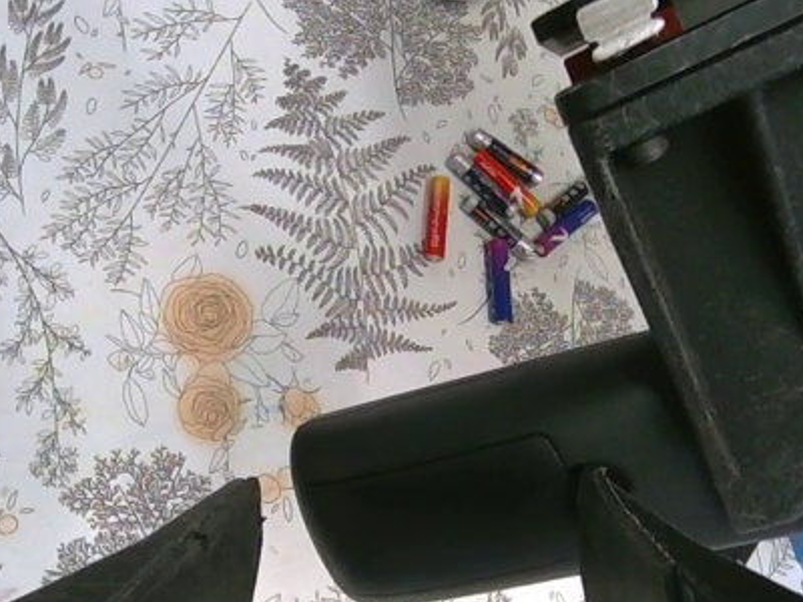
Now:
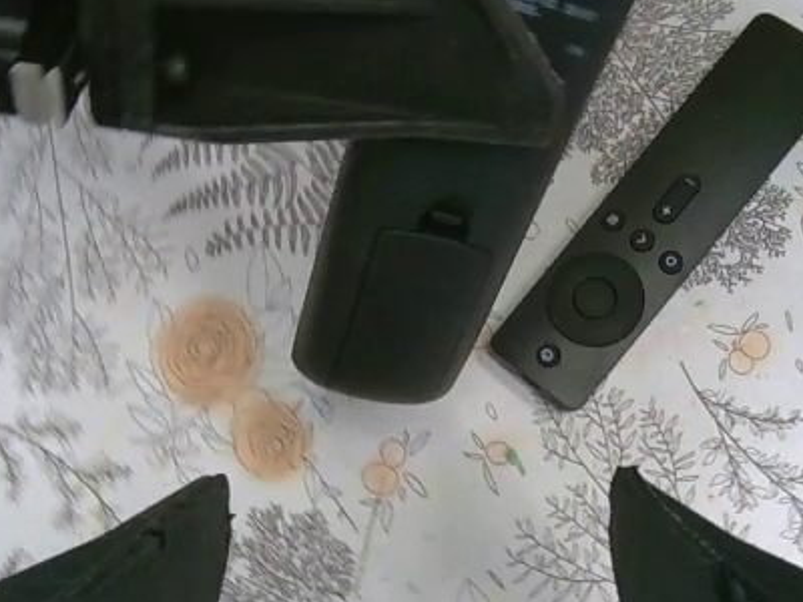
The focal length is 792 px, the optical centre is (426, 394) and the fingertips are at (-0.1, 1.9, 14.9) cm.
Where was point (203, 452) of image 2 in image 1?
[155, 383]
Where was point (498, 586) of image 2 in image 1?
out of view
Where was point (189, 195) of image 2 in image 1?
[270, 208]
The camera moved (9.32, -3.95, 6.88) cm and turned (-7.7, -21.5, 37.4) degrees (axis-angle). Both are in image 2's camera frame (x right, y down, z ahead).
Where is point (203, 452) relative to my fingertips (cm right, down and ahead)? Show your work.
Same point in image 1: (155, 383)
Lens distortion: small
Corrected for the turn = (155, 383) rotated by (7.7, 21.5, -37.4) degrees = (456, 353)
Disparity in x = 456 - 203 = 253 px
Pixels from centre = 456 - 426 = 30 px
Depth = (focal length * move right - pixels from centre * move ahead) / disparity = (792 * 9.32 - 30 * 6.88) / 253 = (7381.44 - 206.4) / 253 = 7175.04 / 253 = 28.4 cm
Right of the camera = (x - centre x) * depth / focal length = (203 - 426) * 28.4 / 792 = -8.0 cm
Down from the camera = (y - centre y) * depth / focal length = (452 - 394) * 28.4 / 792 = 2.1 cm
Offset = (right, down, depth) - fingertips = (-8.0, 2.1, 28.4) - (-0.1, 1.9, 14.9) = (-7.9, 0.2, 13.5) cm
Would closing now pinch that exact spot? no
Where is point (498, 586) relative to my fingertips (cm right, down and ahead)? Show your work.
Same point in image 1: out of view, so can't triangulate
Estimated depth ~ 26.5 cm
Right of the camera = (x - centre x) * depth / focal length = (498 - 426) * 26.5 / 792 = 2.4 cm
Down from the camera = (y - centre y) * depth / focal length = (586 - 394) * 26.5 / 792 = 6.4 cm
Offset = (right, down, depth) - fingertips = (2.4, 6.4, 26.5) - (-0.1, 1.9, 14.9) = (2.5, 4.5, 11.6) cm
Would closing now pinch that exact spot? no
